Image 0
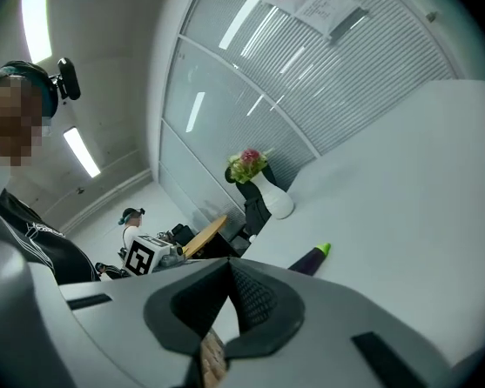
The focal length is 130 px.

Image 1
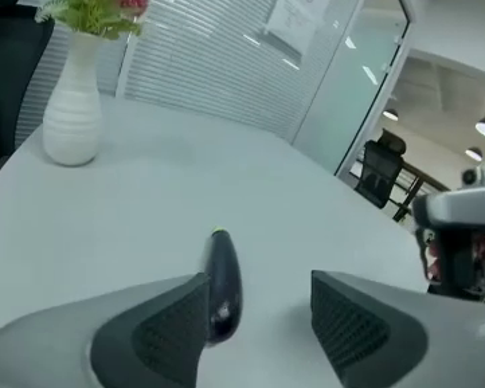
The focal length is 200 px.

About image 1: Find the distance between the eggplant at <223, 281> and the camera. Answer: 0.185 meters
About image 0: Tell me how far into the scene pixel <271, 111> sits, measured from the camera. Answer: 0.839 meters
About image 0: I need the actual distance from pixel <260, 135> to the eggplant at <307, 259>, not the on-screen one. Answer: 0.965 meters
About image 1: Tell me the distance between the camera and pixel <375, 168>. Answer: 1.617 meters
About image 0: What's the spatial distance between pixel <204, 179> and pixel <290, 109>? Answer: 1.375 meters
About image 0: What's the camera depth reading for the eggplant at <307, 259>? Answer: 0.231 meters
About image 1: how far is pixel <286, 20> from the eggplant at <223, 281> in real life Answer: 1.182 meters
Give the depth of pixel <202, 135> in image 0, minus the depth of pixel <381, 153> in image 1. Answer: -0.208 meters
